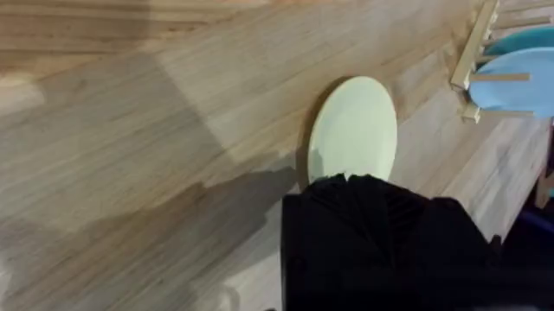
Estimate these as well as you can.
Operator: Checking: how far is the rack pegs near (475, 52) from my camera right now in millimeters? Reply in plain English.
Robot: Estimated at 364 millimeters.
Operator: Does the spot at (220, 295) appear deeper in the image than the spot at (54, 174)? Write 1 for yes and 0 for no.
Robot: 1
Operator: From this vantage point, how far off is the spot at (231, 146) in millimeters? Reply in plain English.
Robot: Around 182 millimeters.
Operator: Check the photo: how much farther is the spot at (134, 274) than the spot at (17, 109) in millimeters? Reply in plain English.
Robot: Depth difference is 40 millimeters.
